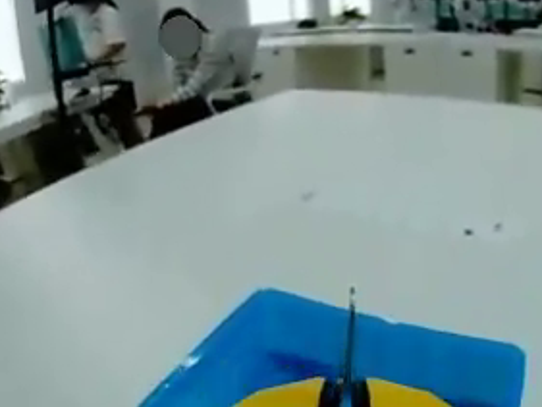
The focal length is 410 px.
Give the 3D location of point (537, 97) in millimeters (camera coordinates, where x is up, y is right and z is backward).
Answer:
(1096, 2715, -3459)

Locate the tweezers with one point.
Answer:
(348, 336)

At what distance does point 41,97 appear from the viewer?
253.0 centimetres

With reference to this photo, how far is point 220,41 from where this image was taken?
213.4 cm

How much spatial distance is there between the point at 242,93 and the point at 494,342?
2253 millimetres

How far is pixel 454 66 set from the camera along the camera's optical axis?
2.231m

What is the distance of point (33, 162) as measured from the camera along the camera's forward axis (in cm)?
251.7

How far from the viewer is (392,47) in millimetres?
2483

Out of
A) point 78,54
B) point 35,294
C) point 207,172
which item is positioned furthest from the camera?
point 78,54

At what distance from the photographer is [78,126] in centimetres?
209.0

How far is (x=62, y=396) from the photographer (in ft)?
0.829

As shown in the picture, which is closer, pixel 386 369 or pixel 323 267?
pixel 386 369

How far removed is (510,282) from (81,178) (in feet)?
2.270

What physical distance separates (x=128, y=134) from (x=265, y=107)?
75.54 inches

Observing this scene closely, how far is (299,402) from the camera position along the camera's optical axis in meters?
0.090

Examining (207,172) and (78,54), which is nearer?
(207,172)

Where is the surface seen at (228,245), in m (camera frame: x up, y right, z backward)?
(-0.044, -0.044, -0.418)

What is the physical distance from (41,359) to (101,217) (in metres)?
0.267
